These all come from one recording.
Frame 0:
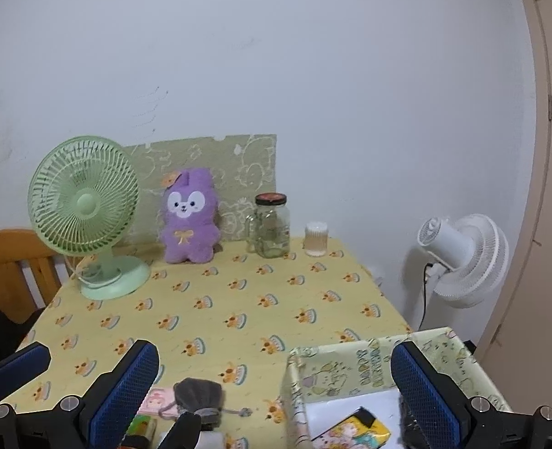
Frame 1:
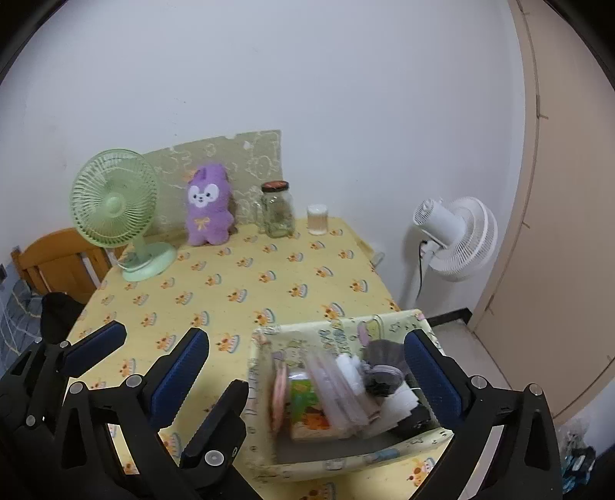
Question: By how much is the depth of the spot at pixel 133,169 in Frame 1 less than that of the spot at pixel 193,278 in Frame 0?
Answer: 20.9cm

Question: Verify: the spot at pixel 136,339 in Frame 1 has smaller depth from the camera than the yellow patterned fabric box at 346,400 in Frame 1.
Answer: No

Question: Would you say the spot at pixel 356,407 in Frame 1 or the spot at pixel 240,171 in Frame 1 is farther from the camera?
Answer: The spot at pixel 240,171 in Frame 1

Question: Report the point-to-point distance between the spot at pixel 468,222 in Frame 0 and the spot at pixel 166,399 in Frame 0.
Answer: 86.3cm

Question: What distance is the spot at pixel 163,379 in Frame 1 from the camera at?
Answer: 6.7cm

